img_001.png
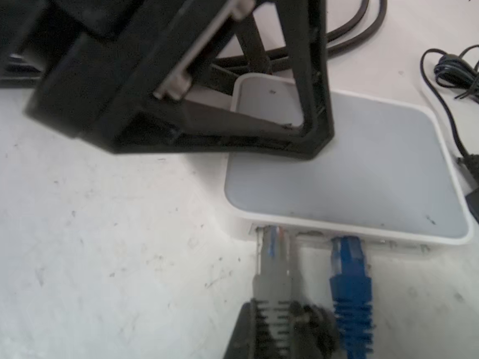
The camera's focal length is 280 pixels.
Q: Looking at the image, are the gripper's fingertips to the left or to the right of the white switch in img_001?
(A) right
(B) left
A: (B) left
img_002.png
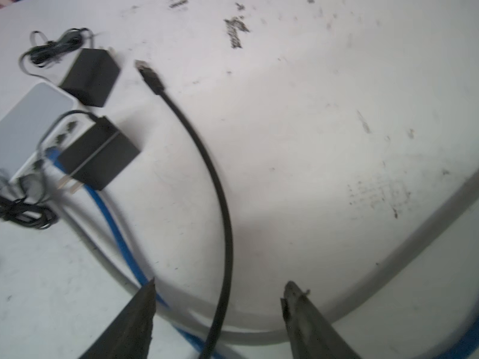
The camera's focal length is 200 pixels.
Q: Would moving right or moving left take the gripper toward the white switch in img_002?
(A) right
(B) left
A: (B) left
